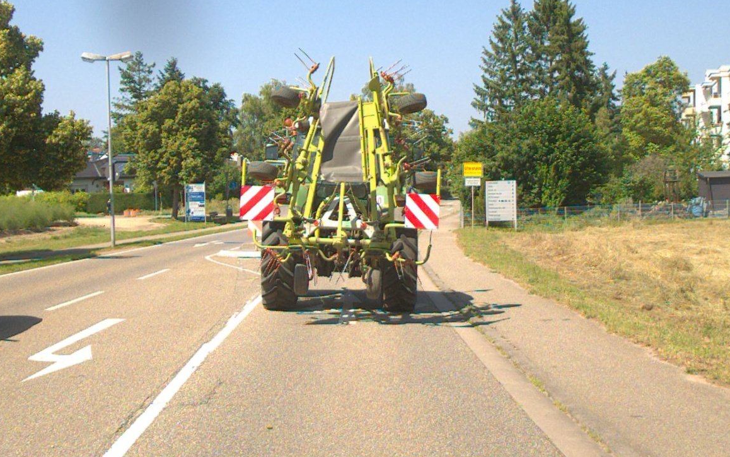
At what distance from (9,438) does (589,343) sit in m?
6.51

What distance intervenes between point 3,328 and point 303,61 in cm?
501

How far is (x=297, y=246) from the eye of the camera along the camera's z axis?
13027 mm

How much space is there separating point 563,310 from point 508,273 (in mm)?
7089

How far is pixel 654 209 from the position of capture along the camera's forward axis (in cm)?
4982

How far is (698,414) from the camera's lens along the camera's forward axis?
7.46 meters

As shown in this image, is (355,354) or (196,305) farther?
(196,305)

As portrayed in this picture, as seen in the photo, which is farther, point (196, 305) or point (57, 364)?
point (196, 305)

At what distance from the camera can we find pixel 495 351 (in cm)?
1117

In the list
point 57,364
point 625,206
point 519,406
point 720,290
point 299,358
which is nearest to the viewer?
point 519,406

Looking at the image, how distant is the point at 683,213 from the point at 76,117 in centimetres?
2953

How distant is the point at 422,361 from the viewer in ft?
33.9

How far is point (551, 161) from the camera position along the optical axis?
53341 mm

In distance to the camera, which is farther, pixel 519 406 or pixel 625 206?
pixel 625 206

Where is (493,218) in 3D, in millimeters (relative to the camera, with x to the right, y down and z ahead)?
(6047, -440, 47994)

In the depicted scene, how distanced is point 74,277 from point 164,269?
2.84m

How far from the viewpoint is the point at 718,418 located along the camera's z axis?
23.9 ft

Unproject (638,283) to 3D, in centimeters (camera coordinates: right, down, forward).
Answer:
(565, 107, 2126)

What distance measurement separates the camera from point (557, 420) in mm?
7601

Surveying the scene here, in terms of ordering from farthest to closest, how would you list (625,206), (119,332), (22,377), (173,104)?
(173,104) → (625,206) → (119,332) → (22,377)

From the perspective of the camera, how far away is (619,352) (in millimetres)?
10507

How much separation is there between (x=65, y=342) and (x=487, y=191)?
37809 millimetres

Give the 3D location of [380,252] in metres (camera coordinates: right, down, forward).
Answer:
(0.19, 0.29, 13.01)
